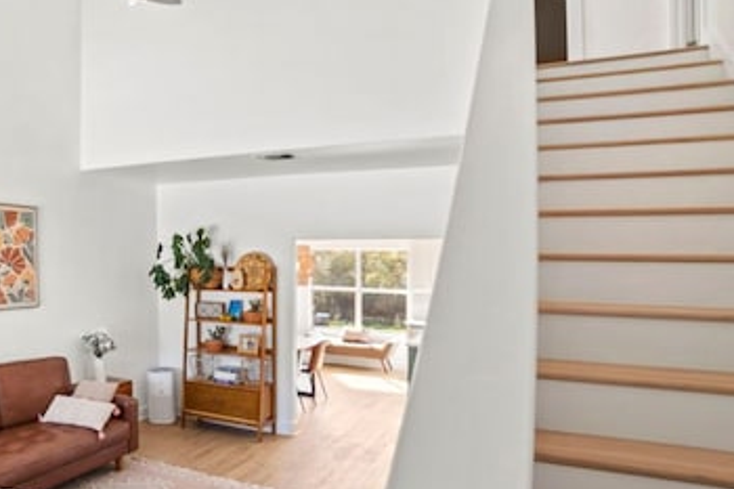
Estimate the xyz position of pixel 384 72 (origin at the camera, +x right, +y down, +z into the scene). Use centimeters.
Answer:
(7, -109, 366)

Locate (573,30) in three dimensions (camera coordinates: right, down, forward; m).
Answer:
(1.67, -1.82, 5.28)

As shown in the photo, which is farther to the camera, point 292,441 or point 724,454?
point 292,441

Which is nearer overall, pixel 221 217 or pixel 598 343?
pixel 598 343

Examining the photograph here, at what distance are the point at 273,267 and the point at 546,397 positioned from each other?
3.78 meters

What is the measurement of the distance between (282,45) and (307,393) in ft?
13.3

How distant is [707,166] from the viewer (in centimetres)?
258

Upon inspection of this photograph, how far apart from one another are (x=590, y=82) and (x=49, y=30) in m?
3.92

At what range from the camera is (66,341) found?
4.34 metres

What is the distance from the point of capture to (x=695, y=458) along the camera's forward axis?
4.89 ft

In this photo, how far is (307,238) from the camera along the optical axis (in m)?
5.12

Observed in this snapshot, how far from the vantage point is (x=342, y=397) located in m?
6.41

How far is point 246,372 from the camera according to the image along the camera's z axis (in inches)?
199

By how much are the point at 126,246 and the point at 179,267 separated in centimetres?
57

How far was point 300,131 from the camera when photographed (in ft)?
12.4

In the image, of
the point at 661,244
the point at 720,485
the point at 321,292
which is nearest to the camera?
the point at 720,485

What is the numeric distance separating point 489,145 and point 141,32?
399cm

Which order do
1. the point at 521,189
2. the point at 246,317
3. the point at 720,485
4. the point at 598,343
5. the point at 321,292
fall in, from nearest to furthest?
the point at 521,189 < the point at 720,485 < the point at 598,343 < the point at 246,317 < the point at 321,292

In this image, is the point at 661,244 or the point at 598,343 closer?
the point at 598,343

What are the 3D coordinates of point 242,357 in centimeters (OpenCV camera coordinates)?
(-120, 107, 506)

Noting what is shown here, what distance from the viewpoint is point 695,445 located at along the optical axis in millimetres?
1587

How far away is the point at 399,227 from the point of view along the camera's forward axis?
4.85 metres

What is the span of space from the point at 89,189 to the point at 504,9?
4028 mm
